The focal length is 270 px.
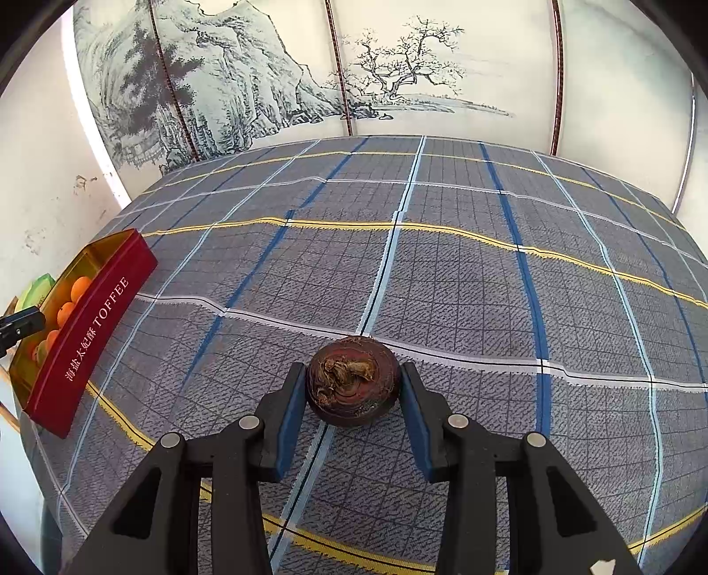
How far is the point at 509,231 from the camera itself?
0.206 m

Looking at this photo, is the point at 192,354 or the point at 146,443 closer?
the point at 146,443

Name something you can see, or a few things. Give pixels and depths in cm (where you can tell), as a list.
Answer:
- painted screen (310,80): 48.2 cm
- plaid cloth (443,274): 17.9 cm
- dark brown round fruit (353,381): 10.8 cm
- tin (98,319)

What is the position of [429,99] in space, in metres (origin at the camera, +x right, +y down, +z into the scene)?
(0.168, -0.438, 0.457)

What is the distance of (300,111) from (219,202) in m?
0.399

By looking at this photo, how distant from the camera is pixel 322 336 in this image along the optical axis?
0.159 metres

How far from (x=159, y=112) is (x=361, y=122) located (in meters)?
0.649

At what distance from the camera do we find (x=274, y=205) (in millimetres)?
289

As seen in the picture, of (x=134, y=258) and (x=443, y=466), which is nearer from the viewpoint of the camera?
(x=443, y=466)

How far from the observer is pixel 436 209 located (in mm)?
238

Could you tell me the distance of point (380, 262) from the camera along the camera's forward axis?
0.197m

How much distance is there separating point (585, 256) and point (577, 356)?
0.381 ft

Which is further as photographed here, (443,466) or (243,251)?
(243,251)

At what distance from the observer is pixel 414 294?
0.171 metres

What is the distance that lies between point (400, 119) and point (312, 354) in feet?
1.928

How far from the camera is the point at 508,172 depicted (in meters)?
0.294

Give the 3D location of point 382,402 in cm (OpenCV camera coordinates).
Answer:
(1.2, 4.2, 10.5)

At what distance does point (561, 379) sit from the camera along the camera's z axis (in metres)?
0.114
